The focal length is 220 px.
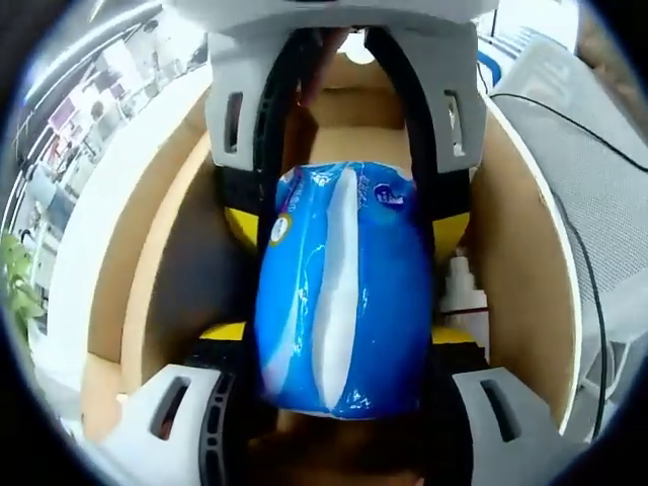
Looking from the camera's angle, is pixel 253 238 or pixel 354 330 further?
pixel 253 238

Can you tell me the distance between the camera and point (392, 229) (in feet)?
0.314

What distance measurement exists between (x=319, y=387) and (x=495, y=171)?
0.143 m

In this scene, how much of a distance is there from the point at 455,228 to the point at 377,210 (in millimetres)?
41

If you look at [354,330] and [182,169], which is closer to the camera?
[354,330]

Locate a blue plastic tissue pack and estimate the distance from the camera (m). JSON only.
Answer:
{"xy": [342, 294], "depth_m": 0.081}

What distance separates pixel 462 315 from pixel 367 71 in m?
0.206

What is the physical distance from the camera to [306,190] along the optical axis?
108 mm

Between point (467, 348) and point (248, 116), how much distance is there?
13.1cm

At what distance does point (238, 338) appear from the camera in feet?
0.268

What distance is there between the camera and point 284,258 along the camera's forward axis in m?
0.095

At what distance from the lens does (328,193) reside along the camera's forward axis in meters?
0.104

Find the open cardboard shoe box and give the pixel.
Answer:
[518,273]

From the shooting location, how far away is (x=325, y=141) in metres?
0.203

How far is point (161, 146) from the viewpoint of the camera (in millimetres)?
171

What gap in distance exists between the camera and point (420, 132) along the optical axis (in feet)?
0.228

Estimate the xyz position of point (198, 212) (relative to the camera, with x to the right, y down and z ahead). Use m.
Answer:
(-0.061, -0.011, 0.084)

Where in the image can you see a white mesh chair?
[577, 192]

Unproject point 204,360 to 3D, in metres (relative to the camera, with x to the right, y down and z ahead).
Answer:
(-0.051, 0.049, 0.062)
